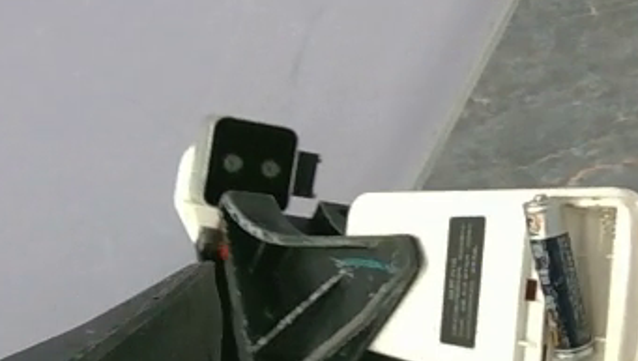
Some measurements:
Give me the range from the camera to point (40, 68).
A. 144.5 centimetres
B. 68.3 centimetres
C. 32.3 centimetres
B. 68.3 centimetres
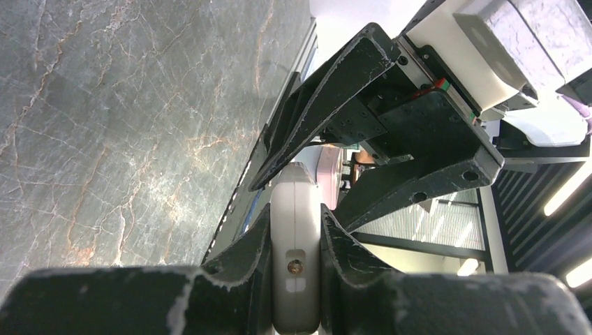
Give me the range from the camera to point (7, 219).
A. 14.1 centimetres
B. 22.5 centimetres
A. 14.1 centimetres
